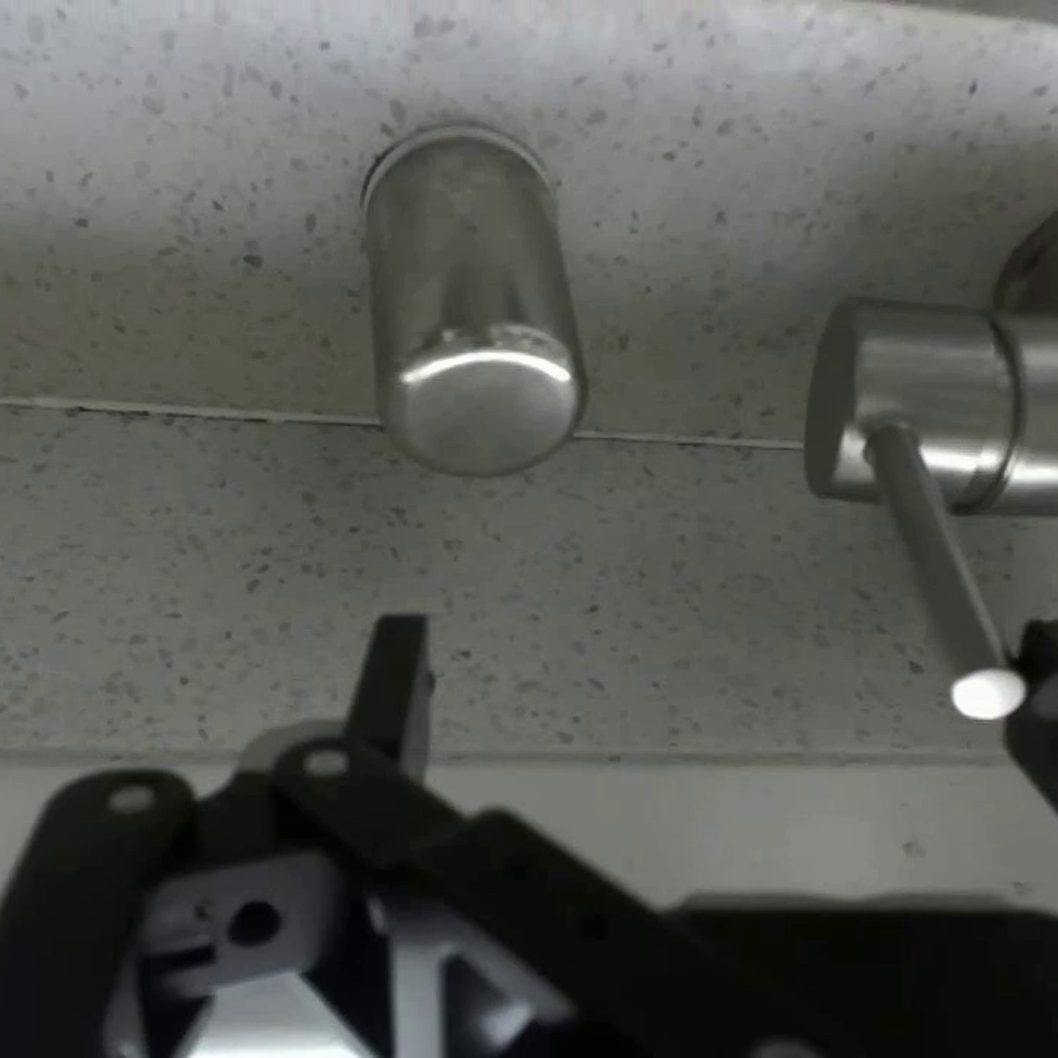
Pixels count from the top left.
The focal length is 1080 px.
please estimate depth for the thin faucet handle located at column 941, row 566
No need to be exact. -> 7 inches
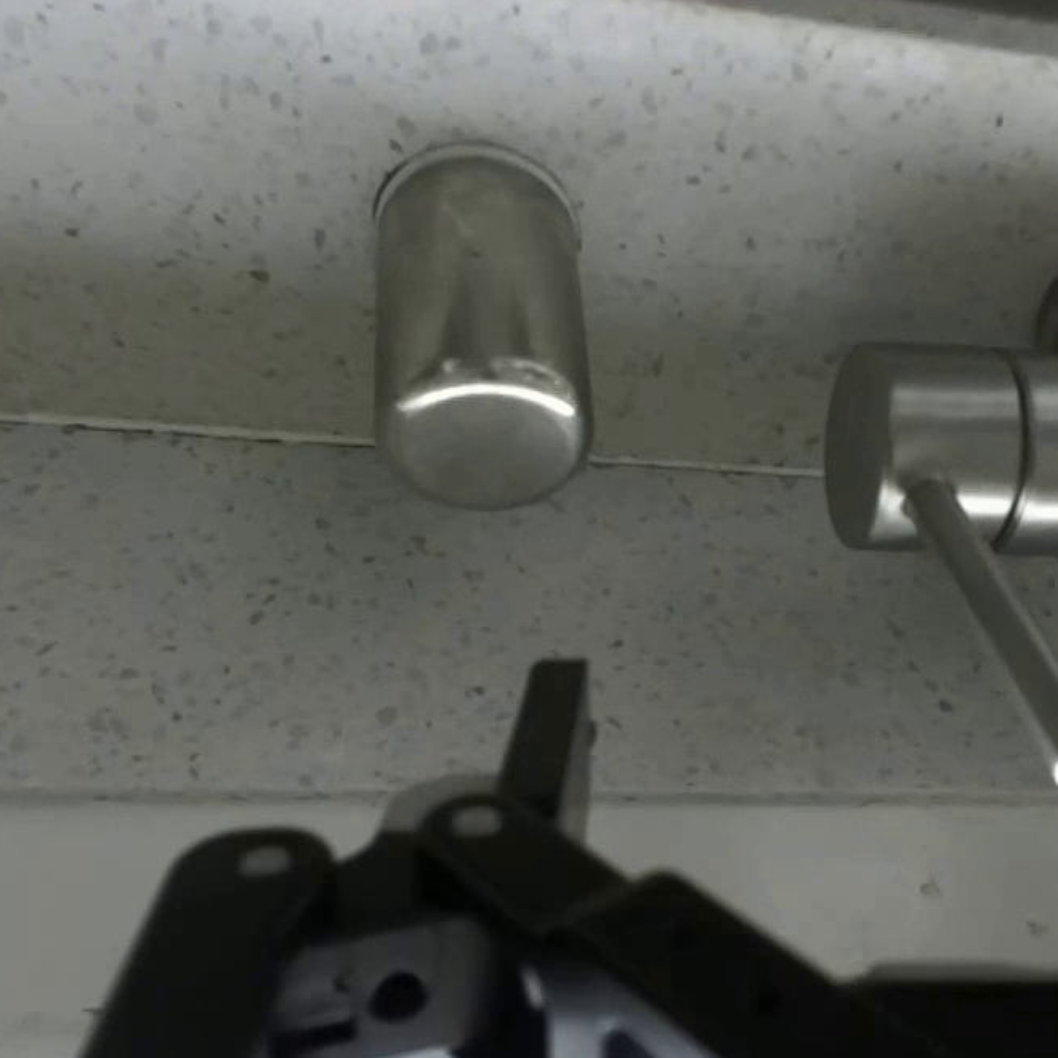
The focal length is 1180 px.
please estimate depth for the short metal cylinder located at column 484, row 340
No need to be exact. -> 9 inches
